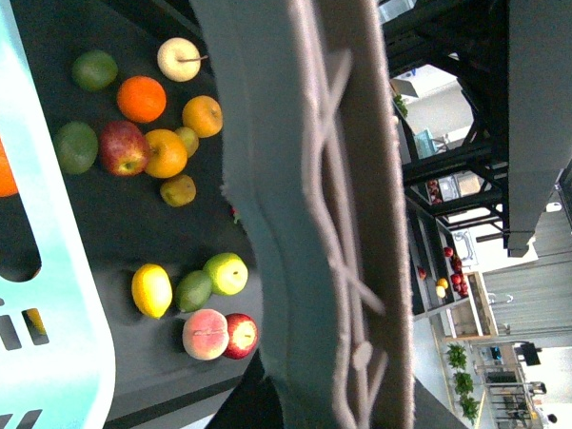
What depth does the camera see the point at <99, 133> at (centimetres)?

57.2 cm

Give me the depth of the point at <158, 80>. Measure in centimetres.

72.4 cm

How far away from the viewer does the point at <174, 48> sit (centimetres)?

71.0 cm

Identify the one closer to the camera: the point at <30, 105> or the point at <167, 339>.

the point at <30, 105>

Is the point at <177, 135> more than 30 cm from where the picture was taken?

yes

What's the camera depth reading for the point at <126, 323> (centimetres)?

53.9 cm

